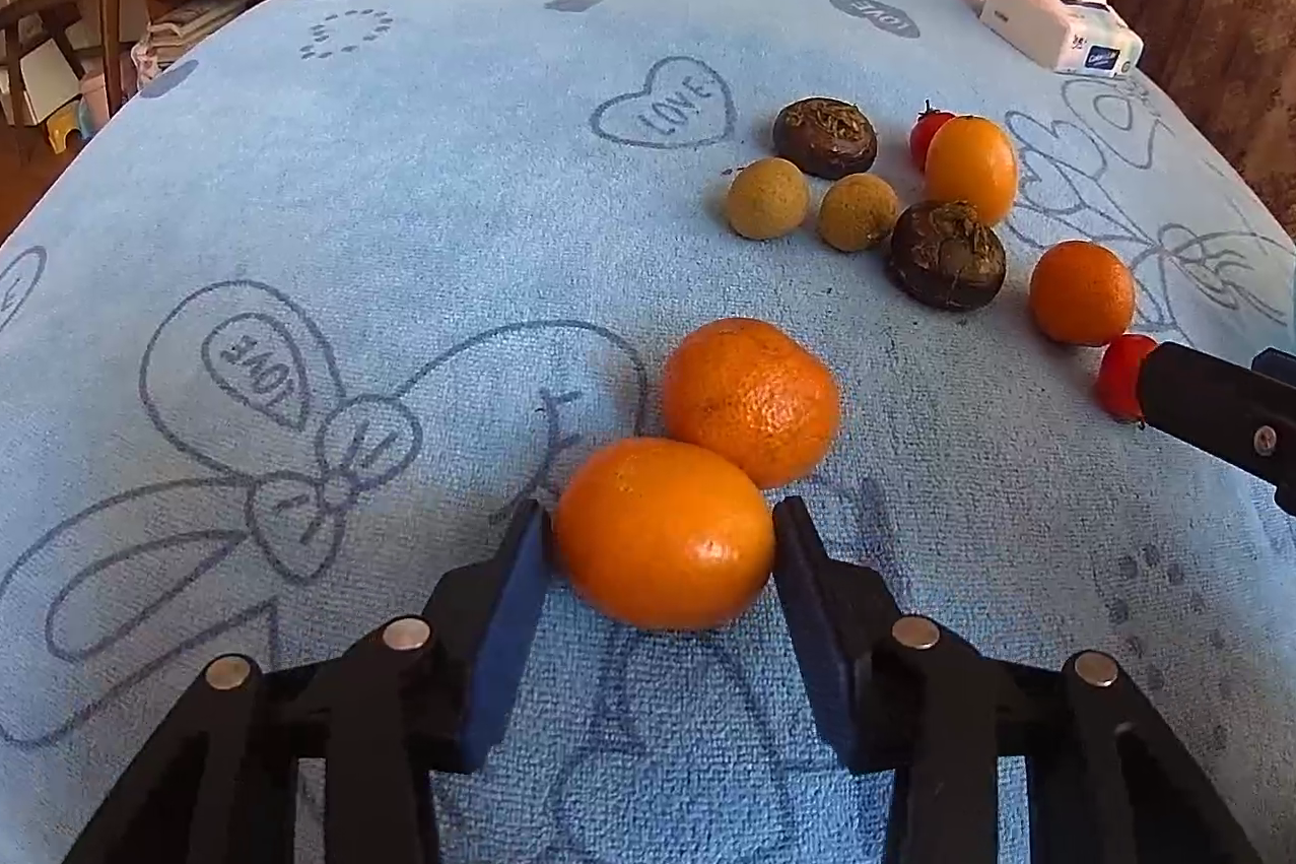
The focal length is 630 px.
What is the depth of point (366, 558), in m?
0.12
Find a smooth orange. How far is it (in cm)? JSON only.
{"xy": [664, 534], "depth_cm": 10.2}
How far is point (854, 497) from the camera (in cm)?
14.2
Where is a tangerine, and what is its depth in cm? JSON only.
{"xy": [968, 153], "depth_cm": 19.8}
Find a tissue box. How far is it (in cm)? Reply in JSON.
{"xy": [1064, 35], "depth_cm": 34.8}
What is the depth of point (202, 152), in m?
0.20
